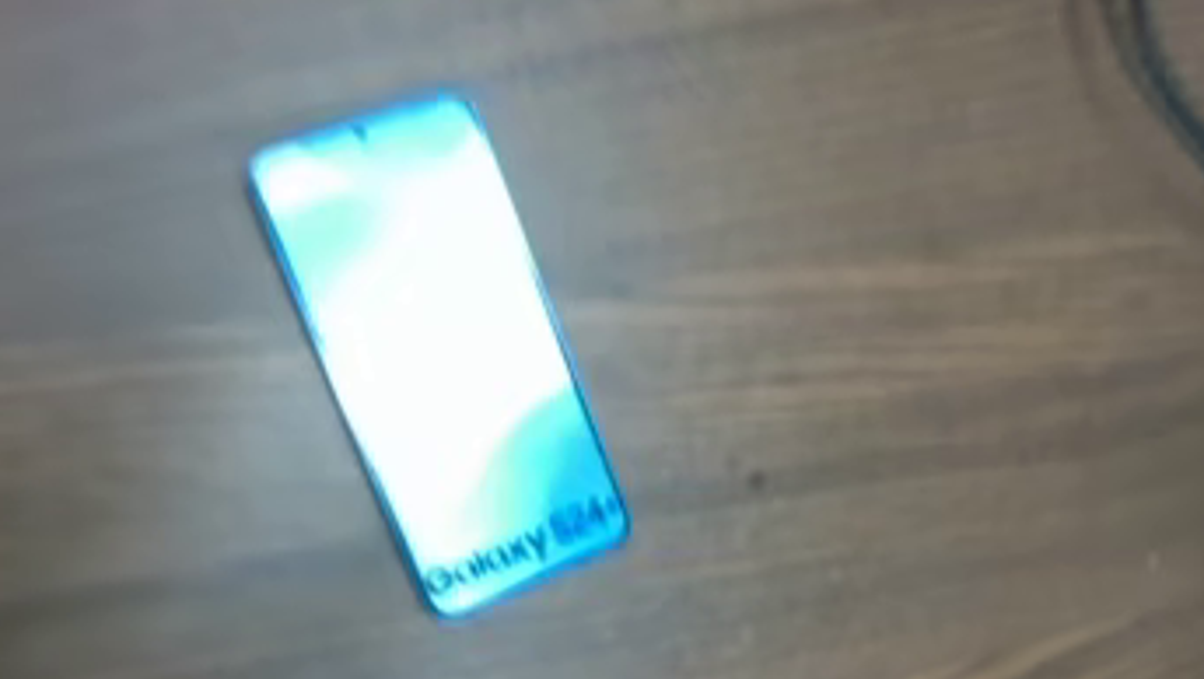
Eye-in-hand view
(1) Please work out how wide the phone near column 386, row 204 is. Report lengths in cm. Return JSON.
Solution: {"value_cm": 7.5}
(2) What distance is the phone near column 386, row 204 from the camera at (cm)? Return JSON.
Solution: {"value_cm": 35.5}
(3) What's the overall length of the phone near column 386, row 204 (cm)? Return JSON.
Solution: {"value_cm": 15.7}
